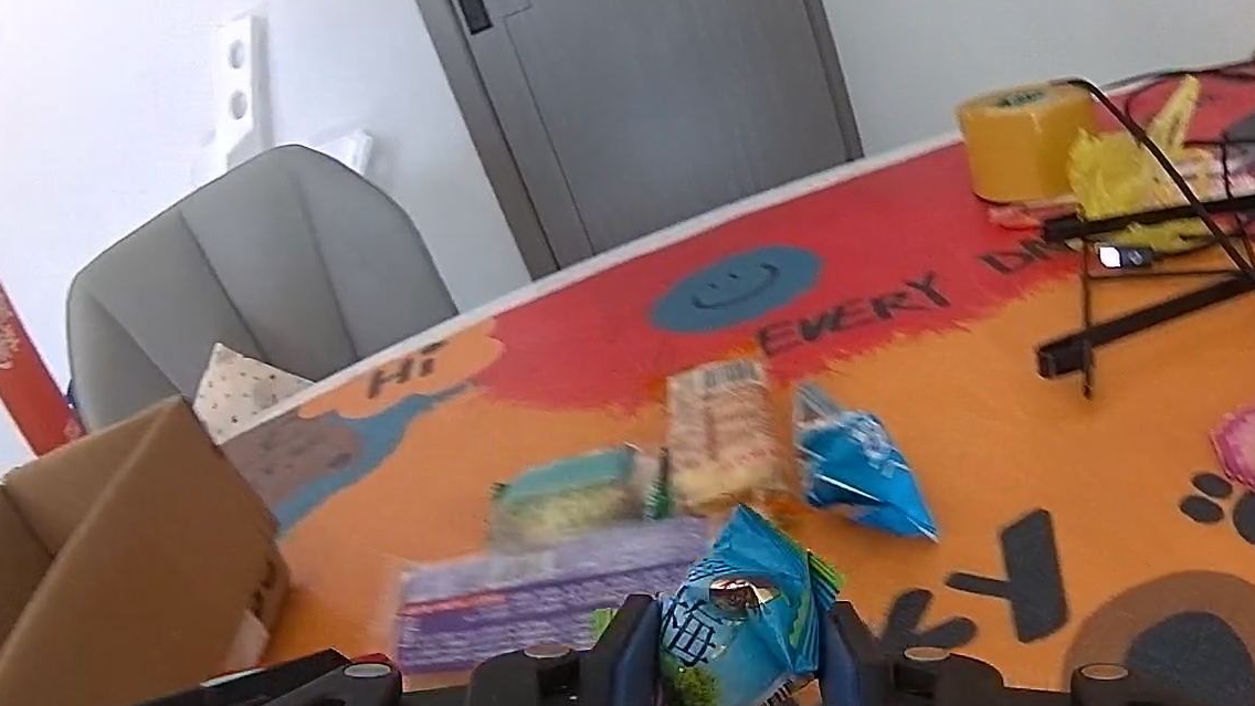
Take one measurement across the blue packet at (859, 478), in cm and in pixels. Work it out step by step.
Real size ≈ 2.7 cm
Edge pixels: (843, 511), (884, 430)
Size in pixels = sqrt((884 - 843)^2 + (511 - 430)^2) = 91 px
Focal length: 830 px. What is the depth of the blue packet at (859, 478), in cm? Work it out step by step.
Distance = focal length * real size / size in pixels = 830 * 2.7 / 91 = 24.6 cm
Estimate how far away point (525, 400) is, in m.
0.404
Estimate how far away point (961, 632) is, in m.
0.211
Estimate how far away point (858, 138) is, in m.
1.953
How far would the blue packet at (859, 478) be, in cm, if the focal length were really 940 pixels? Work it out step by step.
Distance = focal length * real size / size in pixels = 940 * 2.7 / 91 = 27.9 cm
